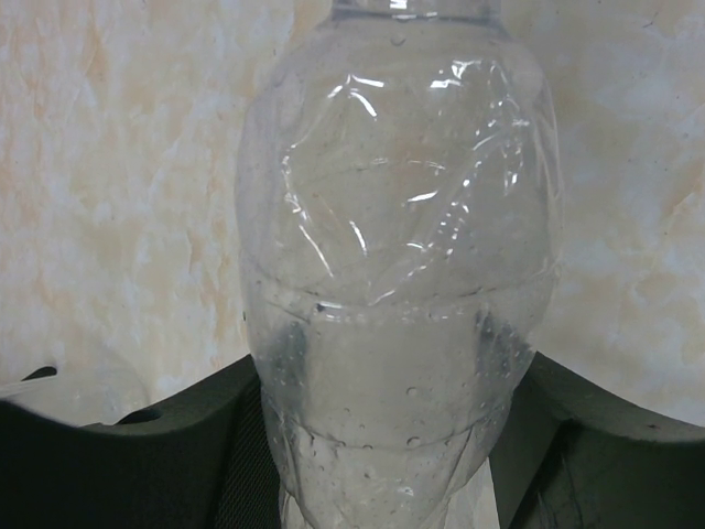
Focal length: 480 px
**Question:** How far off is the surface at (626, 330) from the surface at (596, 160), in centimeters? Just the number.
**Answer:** 6.3

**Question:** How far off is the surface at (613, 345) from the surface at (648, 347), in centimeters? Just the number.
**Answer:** 1.2

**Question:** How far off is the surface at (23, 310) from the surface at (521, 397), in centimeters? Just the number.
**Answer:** 47.3

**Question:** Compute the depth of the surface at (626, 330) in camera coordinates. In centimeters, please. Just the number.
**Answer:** 16.4

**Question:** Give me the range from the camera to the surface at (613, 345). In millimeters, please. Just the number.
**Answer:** 167

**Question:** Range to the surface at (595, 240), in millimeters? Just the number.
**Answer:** 169

